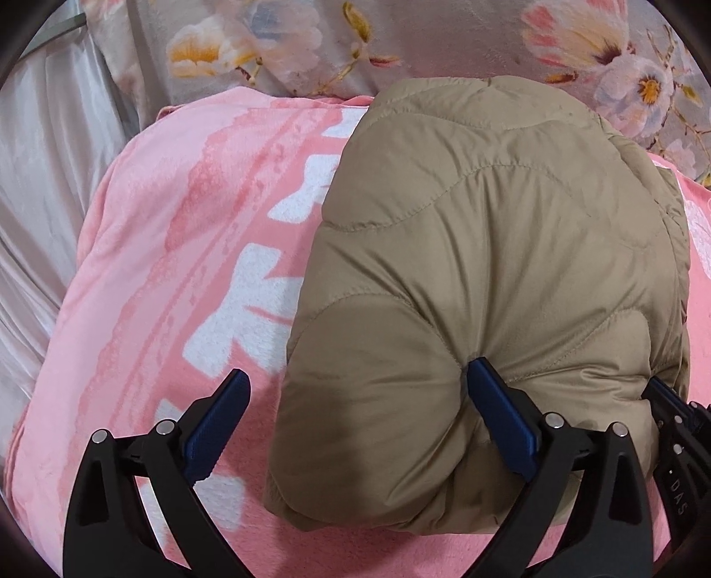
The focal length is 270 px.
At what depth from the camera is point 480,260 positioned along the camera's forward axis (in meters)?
0.101

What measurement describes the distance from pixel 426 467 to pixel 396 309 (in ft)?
0.197

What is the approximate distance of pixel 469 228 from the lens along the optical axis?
10.2 cm

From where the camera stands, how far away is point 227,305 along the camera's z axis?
0.198 m

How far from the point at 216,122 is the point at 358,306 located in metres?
0.369

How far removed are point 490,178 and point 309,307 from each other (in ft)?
0.316

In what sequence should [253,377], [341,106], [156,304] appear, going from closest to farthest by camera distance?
[253,377] → [156,304] → [341,106]

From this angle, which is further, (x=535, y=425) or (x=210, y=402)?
(x=210, y=402)

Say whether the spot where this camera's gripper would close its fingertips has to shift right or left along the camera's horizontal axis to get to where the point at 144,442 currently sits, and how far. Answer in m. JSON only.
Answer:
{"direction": "left", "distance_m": 0.061}

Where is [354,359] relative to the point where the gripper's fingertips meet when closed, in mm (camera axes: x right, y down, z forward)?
(0, -11, -39)

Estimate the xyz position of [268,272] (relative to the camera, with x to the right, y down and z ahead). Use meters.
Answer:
(-0.070, -0.012, 0.212)

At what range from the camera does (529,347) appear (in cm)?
9.1

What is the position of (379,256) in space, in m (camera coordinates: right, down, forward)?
(0.009, -0.012, 0.105)

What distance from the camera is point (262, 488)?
4.70 inches

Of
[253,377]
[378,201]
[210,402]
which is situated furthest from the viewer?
[253,377]

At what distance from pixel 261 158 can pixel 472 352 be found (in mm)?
306

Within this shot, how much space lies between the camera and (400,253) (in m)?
0.103

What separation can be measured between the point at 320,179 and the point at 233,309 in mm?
165

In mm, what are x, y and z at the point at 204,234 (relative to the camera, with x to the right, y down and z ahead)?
(-164, -59, 260)

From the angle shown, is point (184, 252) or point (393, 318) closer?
point (393, 318)

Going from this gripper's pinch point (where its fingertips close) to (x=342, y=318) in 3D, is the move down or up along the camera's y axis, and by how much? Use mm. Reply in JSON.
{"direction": "up", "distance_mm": 24}

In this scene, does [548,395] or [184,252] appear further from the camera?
[184,252]

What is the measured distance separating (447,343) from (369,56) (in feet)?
1.344

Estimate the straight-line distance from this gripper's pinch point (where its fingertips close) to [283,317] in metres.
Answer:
0.077

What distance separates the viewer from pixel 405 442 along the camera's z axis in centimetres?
8.0

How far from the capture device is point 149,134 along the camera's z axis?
30.1 cm

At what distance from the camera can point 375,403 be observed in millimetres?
84
